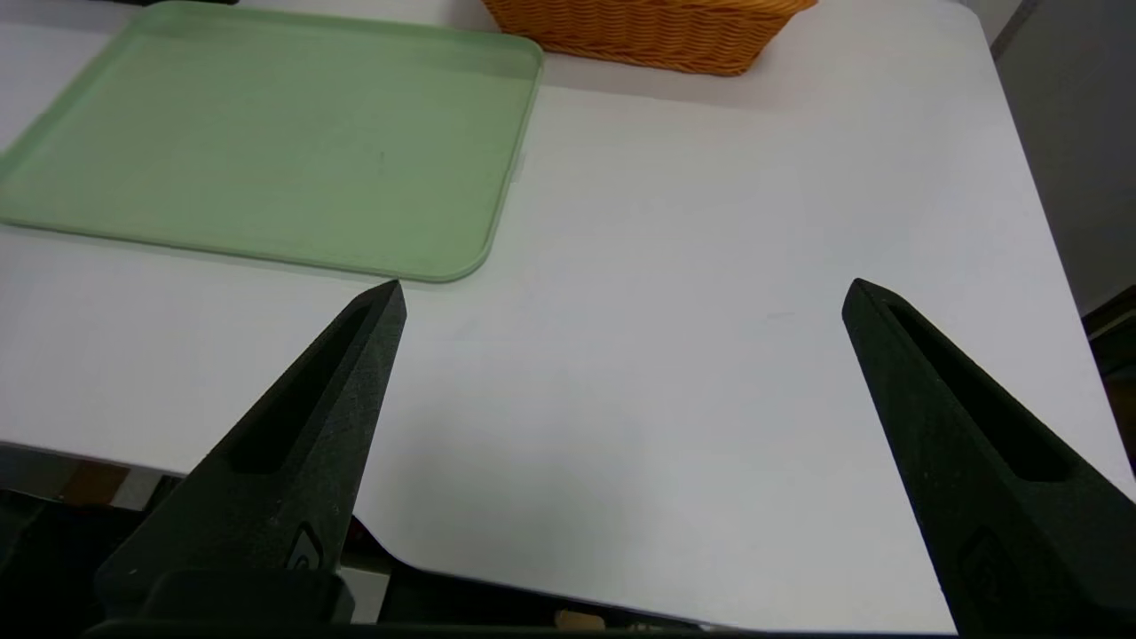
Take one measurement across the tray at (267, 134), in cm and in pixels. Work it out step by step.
Physical size ≈ 38.2 cm
Edge pixels: (53, 101), (516, 165)
Apparent size = √((516 − 53)² + (165 − 101)²) = 467 px
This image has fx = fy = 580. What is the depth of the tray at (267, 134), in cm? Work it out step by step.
Distance from the camera = focal length × physical size / apparent size = 580 × 38.2 / 467 = 47.4 cm
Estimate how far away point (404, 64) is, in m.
0.501
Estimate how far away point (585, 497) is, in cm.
31.6
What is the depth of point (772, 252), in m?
0.404
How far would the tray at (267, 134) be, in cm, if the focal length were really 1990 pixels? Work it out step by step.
Distance from the camera = focal length × physical size / apparent size = 1990 × 38.2 / 467 = 162.8 cm
